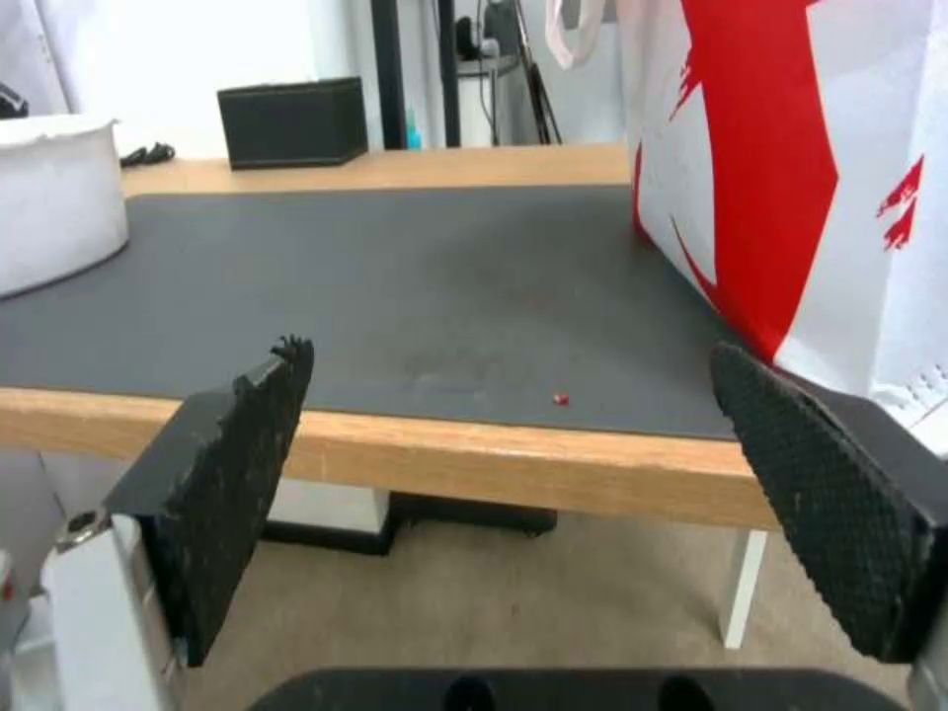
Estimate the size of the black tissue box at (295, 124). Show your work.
Physical size ≈ 22.6 cm
Edge pixels: (225, 131), (364, 119)
Size in the image = √((364 - 225)² + (131 - 119)²) = 140 px
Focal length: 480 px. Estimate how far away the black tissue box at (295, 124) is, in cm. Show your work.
Distance from the camera = focal length · physical size / size in the image = 480 · 22.6 / 140 = 77.5 cm
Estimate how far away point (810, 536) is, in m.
0.090
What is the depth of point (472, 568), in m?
1.190
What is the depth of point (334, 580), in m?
1.190
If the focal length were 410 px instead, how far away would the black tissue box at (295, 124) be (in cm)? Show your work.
Distance from the camera = focal length · physical size / size in the image = 410 · 22.6 / 140 = 66.2 cm
